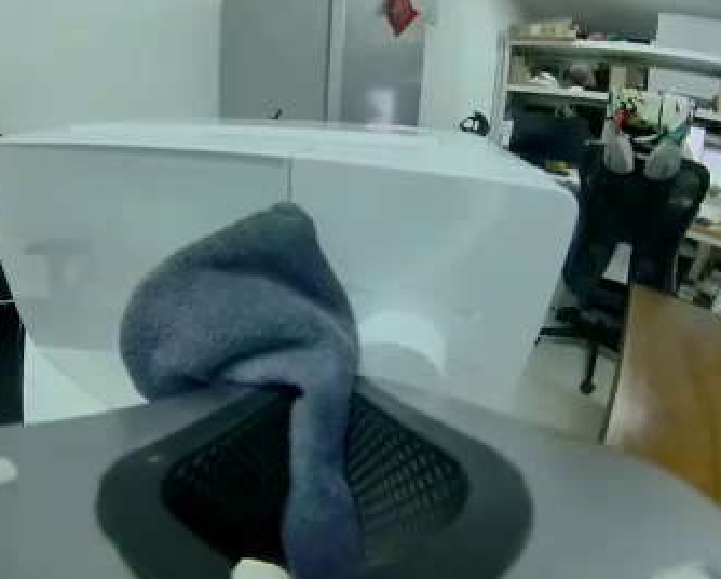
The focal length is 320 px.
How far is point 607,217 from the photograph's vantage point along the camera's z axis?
3.691 ft

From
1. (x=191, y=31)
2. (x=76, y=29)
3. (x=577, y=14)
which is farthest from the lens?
(x=577, y=14)

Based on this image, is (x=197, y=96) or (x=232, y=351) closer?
(x=232, y=351)

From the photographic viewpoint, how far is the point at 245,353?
0.336 feet

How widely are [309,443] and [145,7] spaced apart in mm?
1305

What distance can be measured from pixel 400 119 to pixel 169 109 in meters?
0.824

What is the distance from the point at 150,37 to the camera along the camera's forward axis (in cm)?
74.2

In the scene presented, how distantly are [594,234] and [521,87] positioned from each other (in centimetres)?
200.2

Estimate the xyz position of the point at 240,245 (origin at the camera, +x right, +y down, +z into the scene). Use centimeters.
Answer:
(-3.9, -1.4, 10.1)

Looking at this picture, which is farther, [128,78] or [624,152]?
[624,152]

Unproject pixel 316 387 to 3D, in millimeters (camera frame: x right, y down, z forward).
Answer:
(-14, 31, 104)

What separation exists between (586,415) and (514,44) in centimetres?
283.4

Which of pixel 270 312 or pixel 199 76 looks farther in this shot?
pixel 199 76

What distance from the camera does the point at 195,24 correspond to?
820 millimetres

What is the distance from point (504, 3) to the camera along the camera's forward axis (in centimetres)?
216.5

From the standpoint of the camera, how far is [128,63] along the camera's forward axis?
741 millimetres

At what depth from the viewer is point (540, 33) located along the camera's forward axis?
2.042 metres

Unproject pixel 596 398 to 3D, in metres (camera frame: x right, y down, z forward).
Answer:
(1.101, 0.552, 1.393)

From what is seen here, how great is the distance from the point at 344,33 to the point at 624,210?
1184mm

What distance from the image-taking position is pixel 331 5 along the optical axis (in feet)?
1.965

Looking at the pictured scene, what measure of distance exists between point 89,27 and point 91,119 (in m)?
0.309

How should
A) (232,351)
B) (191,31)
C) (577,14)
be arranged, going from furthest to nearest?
(577,14) > (191,31) > (232,351)

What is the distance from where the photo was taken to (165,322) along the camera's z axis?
100 mm
